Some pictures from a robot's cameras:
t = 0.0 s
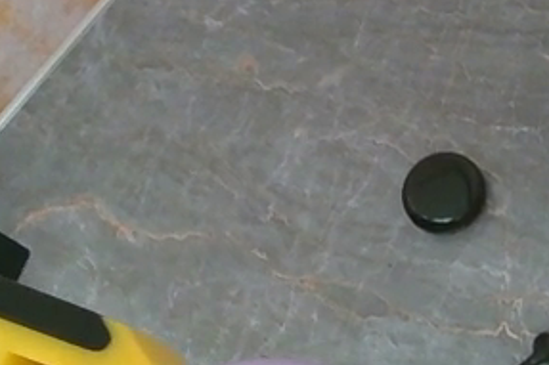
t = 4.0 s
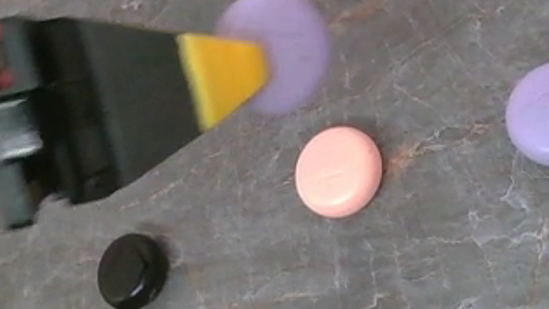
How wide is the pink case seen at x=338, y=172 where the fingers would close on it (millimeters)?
49 millimetres

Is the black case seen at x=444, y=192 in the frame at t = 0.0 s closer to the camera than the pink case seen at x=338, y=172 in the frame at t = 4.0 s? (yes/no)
no

